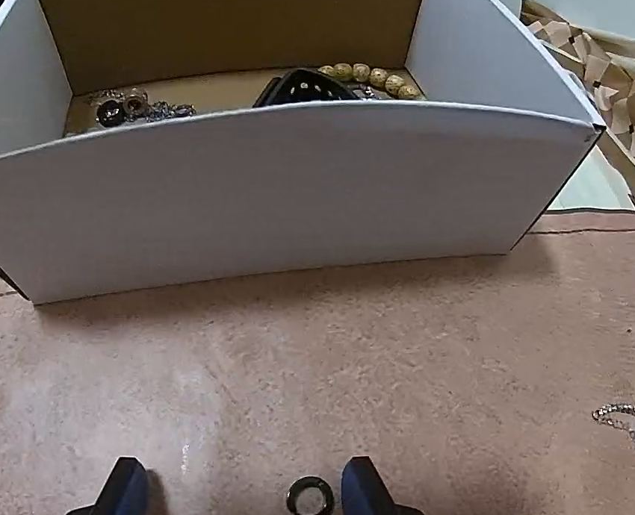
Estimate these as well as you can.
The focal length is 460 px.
(1) What's the depth of point (x=343, y=182) in this frame? Answer in a sentence.
Solution: I'd estimate 11.8 centimetres.
(2) Point (x=348, y=232) — depth? Answer in a sentence.
Solution: It's 14.0 centimetres away.
(3) how far away is point (x=402, y=165) from the camera in this shot
Tell me briefly.
Solution: Looks like 11.6 centimetres.
(4) What is the true 3D distance from point (x=431, y=238) to point (x=348, y=232)? Tell me briefly.
Solution: Estimated: 3.1 centimetres.
(5) Is point (x=296, y=446) or is point (x=431, y=238) the farther one from the camera? Tell me briefly.
Solution: Farther: point (x=431, y=238)
(6) How far is point (x=238, y=484) away from point (x=402, y=165)? Tell me briefly.
Solution: ~9.7 centimetres
